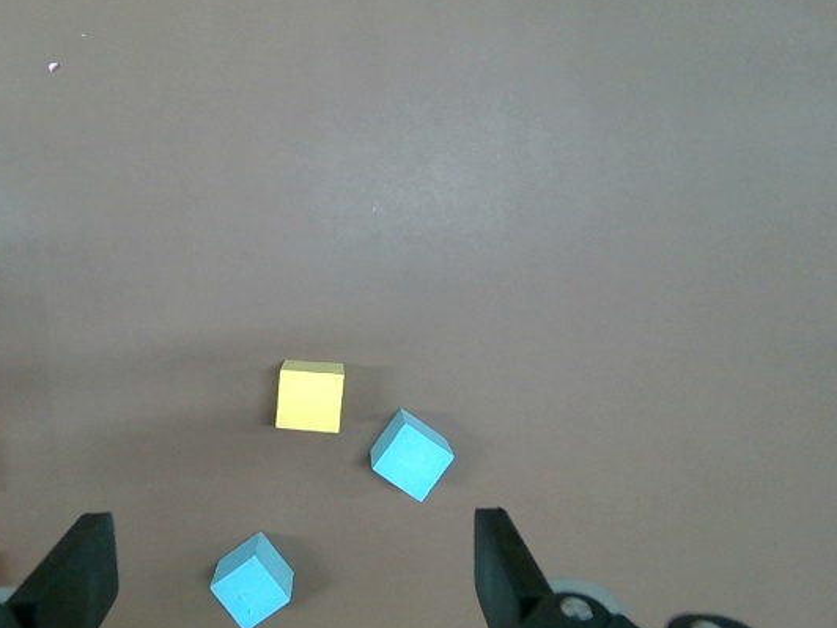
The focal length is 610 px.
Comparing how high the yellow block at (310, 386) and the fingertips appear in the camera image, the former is higher.
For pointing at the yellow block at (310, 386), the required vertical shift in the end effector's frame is down.
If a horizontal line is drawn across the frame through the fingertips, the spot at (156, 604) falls below it.
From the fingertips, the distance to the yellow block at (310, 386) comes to 44 cm.
